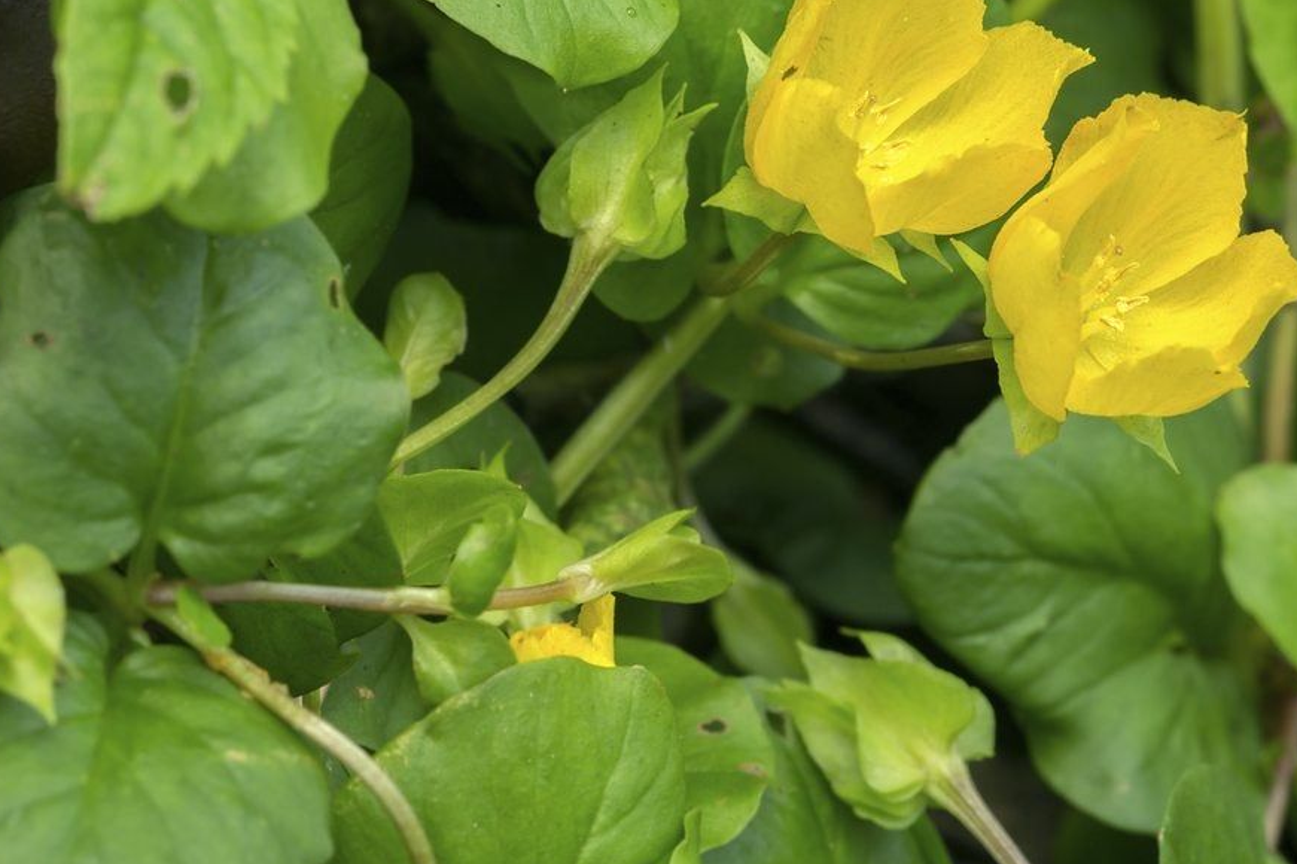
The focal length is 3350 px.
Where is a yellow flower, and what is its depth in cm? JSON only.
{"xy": [904, 100], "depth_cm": 18.0}
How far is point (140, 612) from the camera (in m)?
0.171
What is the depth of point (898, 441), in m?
0.245
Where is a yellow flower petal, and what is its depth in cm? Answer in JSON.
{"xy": [977, 137], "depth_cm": 17.9}
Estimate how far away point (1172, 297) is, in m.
0.180
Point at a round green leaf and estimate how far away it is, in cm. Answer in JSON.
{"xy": [169, 394], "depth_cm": 16.7}
